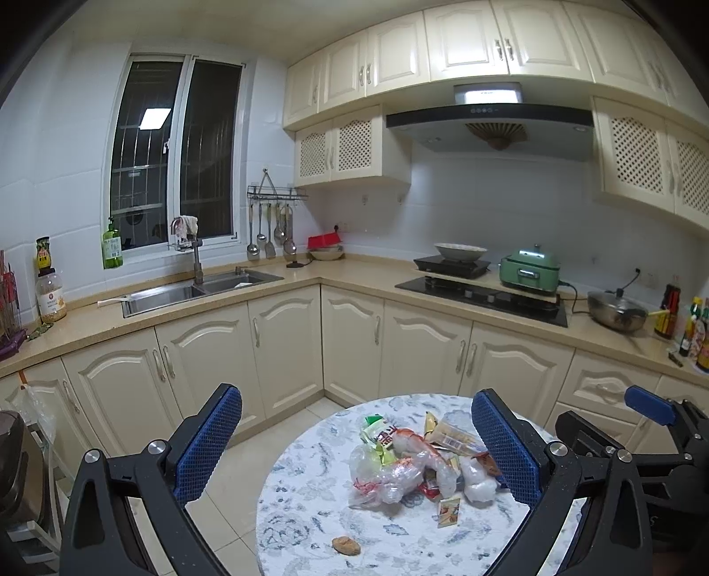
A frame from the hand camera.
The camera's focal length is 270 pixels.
Q: What's the depth to the spot at (315, 335), in centimetres? A rough figure will do.
A: Maybe 158 cm.
Q: Camera-to-spot at (329, 231) range, in centimetres? A rough figure will do.
A: Somewhere near 225 cm.
Q: Quick sanity check: the spot at (571, 270) more than 50 cm out from the camera? Return a boolean.
A: true
Q: Distance of the spot at (315, 335) relative to the spot at (329, 231), in centimetres? A rough figure will do.
A: Approximately 101 cm.
Q: Estimate how far from the lens the spot at (585, 333) is. (Unit: centimetres) A rough figure will do.
A: The depth is 74 cm.
